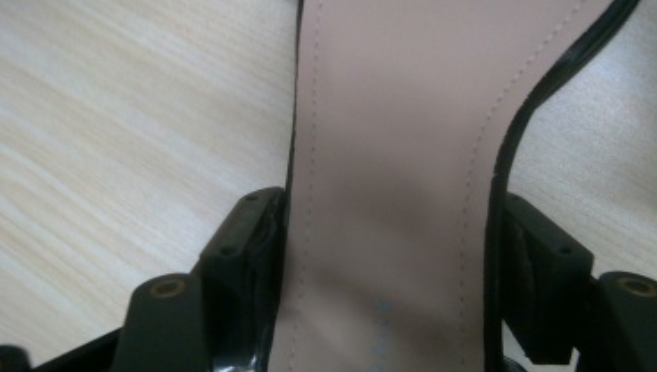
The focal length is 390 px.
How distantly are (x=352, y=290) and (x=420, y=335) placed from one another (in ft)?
0.060

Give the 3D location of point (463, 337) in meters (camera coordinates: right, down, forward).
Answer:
(0.030, 0.034, 0.085)

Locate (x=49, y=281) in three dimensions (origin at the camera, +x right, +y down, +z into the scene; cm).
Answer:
(-10.7, 3.7, 15.1)

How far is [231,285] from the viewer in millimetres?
71

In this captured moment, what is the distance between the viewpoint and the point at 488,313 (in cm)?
8.4

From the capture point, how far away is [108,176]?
138 millimetres

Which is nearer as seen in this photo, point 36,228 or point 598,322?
point 598,322

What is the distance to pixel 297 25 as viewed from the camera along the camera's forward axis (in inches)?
3.90

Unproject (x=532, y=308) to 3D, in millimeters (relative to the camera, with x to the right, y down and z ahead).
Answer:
(39, 23, 72)

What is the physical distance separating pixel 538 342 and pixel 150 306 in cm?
6.9

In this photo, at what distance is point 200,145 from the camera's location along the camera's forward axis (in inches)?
5.03

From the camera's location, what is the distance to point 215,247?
0.074 m

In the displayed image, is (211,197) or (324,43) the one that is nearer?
(324,43)

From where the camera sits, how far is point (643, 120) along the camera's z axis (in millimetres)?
96

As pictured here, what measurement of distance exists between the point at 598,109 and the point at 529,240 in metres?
0.050

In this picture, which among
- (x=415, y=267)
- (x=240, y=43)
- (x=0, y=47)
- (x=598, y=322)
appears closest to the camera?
(x=598, y=322)

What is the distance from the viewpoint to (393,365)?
0.086 m

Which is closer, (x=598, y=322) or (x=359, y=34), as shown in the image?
(x=598, y=322)

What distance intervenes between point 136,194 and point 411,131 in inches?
3.86

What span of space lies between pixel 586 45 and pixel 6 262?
0.204 metres

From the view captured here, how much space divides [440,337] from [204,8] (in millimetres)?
115

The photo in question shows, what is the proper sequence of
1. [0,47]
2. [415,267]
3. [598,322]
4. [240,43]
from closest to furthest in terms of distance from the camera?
[598,322] → [415,267] → [240,43] → [0,47]

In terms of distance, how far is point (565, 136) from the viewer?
101 mm
